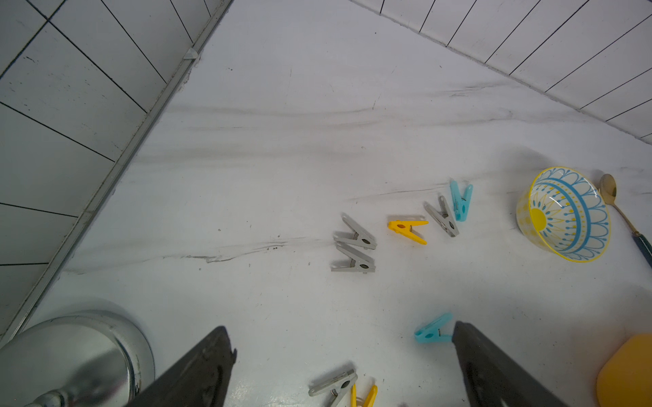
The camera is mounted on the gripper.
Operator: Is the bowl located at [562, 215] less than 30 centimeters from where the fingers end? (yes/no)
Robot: No.
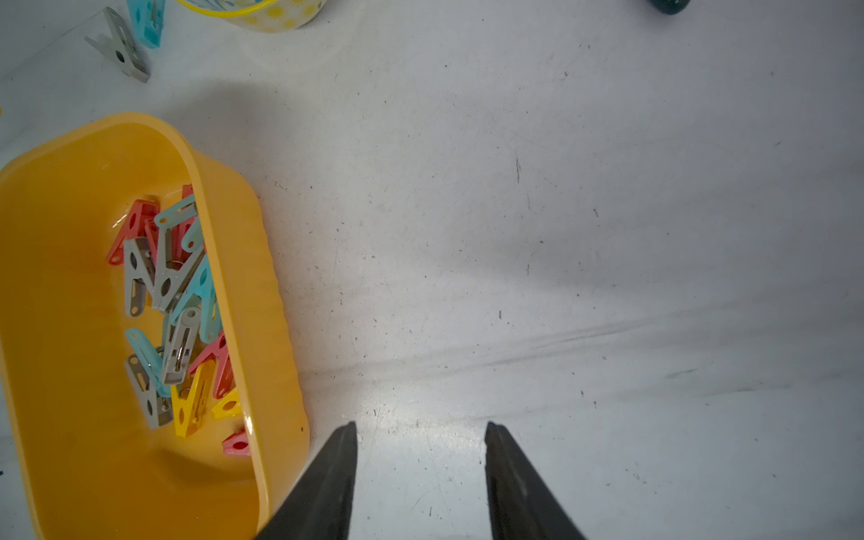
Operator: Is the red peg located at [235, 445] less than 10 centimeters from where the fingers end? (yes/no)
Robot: No.
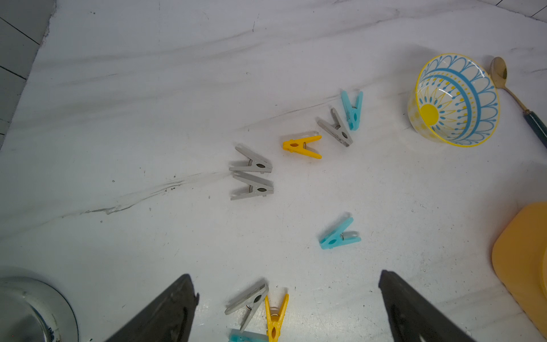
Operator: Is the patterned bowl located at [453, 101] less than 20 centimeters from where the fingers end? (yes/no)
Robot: No.
